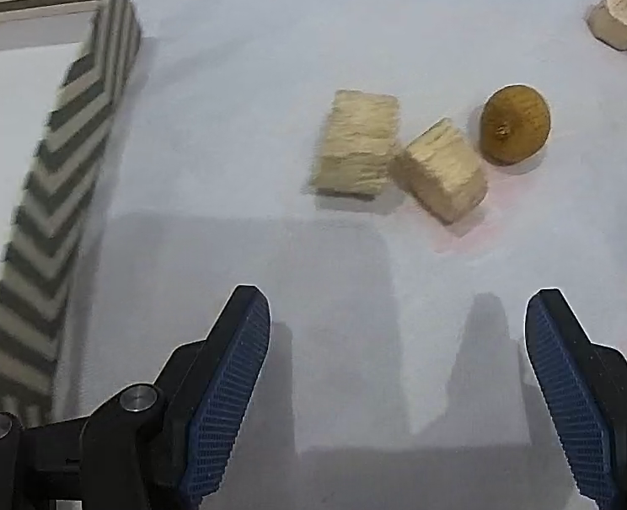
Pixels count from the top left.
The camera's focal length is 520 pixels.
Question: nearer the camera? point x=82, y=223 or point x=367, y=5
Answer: Point x=82, y=223.

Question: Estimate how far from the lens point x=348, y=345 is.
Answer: Approximately 14.3cm.

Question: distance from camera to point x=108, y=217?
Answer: Approximately 16.1cm.

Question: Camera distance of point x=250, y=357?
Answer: Approximately 11.3cm.

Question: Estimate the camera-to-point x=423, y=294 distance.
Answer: Approximately 14.8cm.

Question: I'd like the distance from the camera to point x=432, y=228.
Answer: Approximately 15.6cm.

